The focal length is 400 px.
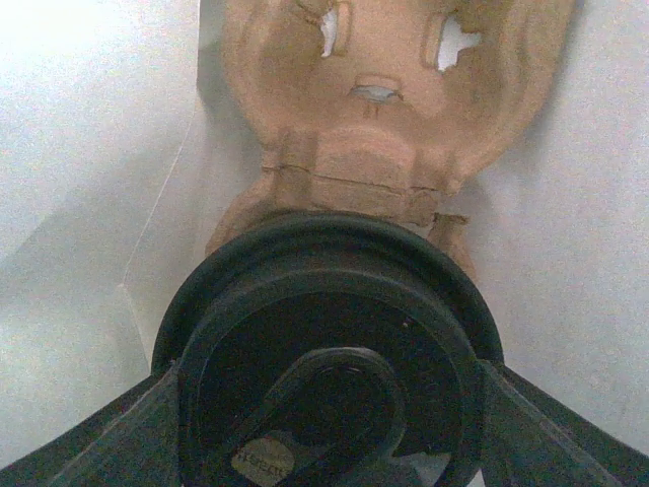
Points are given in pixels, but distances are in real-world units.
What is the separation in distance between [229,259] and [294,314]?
24 millimetres

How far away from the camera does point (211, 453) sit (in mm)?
86

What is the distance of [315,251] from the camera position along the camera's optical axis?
93 millimetres

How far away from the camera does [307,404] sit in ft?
0.282

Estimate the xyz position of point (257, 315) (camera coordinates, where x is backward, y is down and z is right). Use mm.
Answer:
(-83, 15, -13)

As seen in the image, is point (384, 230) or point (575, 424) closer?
point (575, 424)

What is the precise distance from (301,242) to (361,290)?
0.022 metres

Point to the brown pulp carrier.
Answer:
(386, 113)

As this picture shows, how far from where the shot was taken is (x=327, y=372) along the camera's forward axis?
0.275 ft

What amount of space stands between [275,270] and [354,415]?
3.6cm

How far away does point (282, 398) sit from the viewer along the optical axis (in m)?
0.085

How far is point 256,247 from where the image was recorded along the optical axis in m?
0.097

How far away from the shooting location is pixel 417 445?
0.290ft

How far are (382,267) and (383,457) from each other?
4.3cm

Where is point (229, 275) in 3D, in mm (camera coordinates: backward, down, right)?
(-98, 8, -22)

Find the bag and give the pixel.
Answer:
[80, 122]

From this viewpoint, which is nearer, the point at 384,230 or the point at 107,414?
the point at 107,414

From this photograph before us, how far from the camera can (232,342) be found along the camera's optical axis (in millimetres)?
84

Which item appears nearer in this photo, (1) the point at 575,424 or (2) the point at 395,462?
(1) the point at 575,424
